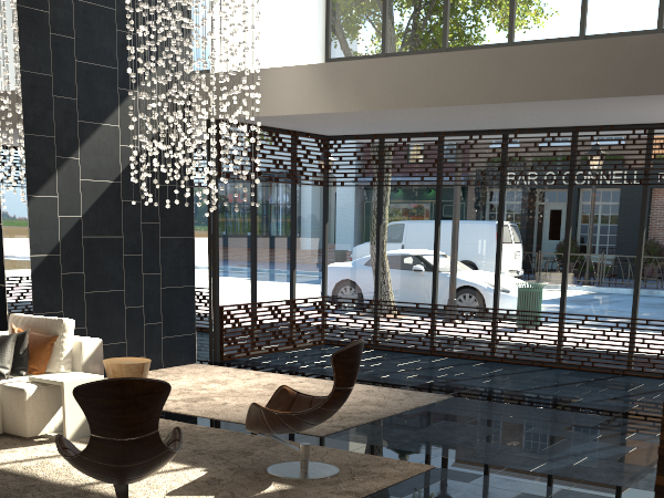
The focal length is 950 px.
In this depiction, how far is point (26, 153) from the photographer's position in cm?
935

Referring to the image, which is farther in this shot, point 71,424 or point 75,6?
point 75,6

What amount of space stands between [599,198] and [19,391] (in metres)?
7.04

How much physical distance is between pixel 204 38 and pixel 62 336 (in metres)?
3.04

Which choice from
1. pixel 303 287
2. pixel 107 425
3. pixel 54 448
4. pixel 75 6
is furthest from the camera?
pixel 303 287

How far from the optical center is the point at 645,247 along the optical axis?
1100 centimetres

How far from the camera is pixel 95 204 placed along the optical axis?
1006 centimetres

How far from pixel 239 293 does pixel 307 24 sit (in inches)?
142

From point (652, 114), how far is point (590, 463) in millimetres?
4602

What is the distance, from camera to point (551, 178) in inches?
458

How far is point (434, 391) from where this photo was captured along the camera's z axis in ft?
31.9

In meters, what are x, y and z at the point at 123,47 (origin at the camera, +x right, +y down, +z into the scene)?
(-2.13, -2.00, 10.39)

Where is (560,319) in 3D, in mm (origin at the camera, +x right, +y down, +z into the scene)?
(2735, 840, 11460)

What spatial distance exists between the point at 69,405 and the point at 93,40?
4.32 m

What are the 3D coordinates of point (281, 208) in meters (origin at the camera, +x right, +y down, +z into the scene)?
(-0.65, -0.49, 12.66)

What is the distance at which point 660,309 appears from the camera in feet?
35.7

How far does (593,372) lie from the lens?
11254mm

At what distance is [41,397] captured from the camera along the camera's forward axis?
720 centimetres

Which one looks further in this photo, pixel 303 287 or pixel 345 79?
pixel 303 287

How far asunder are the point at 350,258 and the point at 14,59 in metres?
5.36

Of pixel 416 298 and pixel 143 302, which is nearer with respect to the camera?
pixel 143 302

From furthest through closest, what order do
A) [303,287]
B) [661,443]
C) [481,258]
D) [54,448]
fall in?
[303,287] → [481,258] → [54,448] → [661,443]

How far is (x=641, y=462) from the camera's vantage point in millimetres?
6822
